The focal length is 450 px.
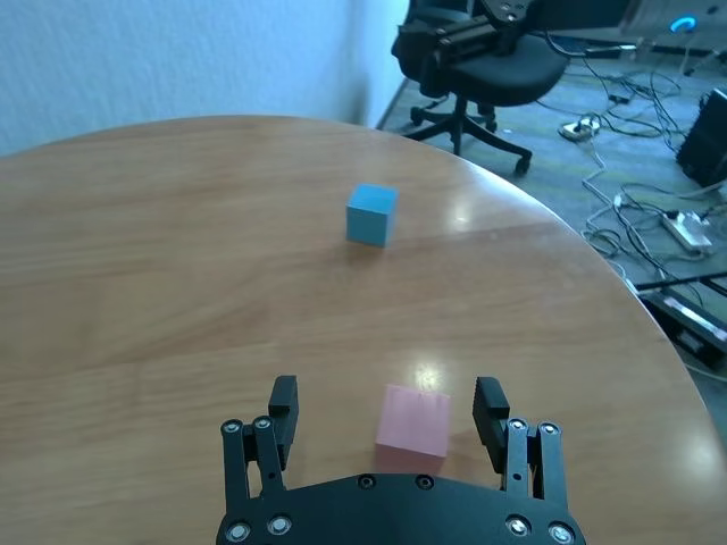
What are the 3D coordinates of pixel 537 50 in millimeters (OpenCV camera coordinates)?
(668, -844, 1645)

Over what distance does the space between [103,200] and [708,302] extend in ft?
5.37

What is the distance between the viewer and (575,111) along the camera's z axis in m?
2.35

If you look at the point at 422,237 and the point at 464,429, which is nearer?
the point at 464,429

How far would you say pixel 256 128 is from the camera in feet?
1.48

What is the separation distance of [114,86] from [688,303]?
145.6 centimetres

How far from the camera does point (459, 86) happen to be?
1.51m

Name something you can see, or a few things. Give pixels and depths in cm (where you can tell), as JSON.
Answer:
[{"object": "pink block", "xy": [414, 422], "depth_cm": 19.4}, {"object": "office chair", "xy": [478, 60]}]

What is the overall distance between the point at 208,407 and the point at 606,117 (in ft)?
8.67

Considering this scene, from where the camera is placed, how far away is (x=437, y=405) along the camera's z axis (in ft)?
0.66

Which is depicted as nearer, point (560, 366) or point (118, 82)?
point (560, 366)

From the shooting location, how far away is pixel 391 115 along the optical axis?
2175 mm

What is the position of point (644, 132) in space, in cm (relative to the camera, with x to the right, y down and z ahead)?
(142.3, -72.0, 219.3)

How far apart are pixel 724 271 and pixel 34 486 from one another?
168.5 centimetres

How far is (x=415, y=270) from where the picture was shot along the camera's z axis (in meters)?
0.31

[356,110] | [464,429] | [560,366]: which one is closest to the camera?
[464,429]

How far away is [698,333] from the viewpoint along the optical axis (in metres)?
1.18

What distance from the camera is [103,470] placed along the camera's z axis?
20.7 centimetres
